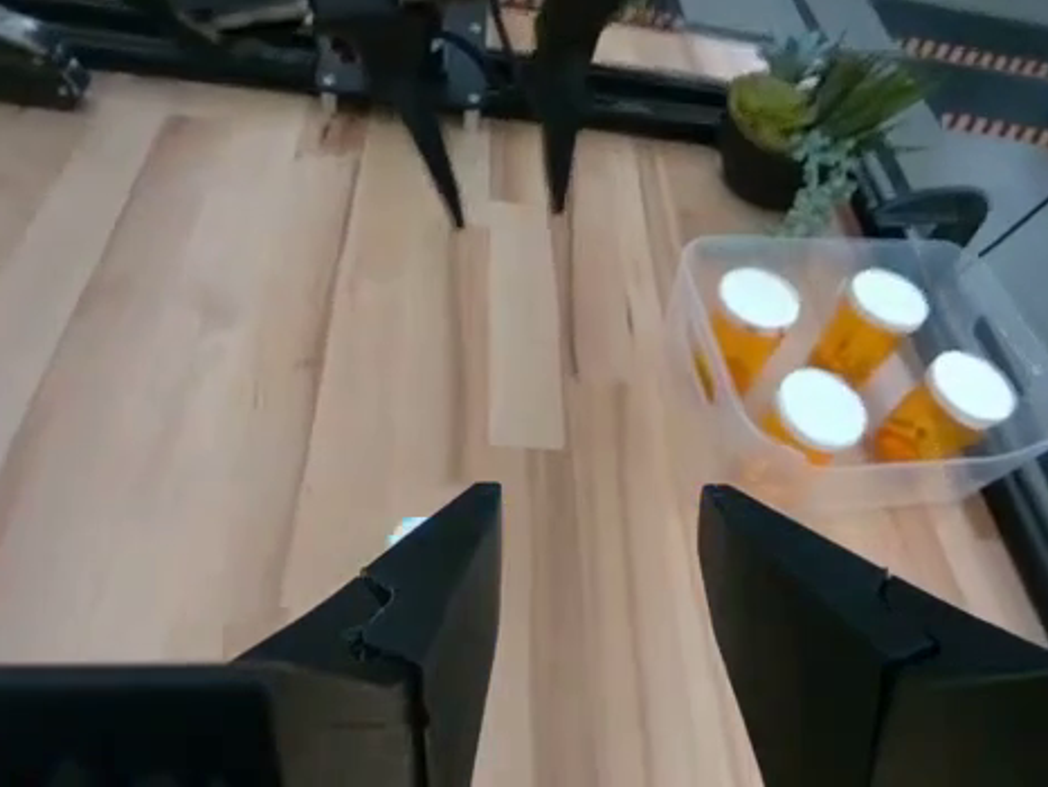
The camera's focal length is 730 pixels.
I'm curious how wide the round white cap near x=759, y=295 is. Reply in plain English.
My estimate is 0.046 m.

